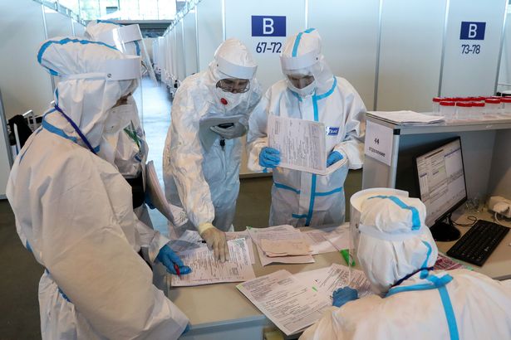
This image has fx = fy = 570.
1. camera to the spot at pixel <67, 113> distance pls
approx. 1.59 meters
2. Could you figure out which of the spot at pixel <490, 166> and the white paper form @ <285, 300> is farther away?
the spot at pixel <490, 166>
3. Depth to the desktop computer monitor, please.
approx. 2.13 meters
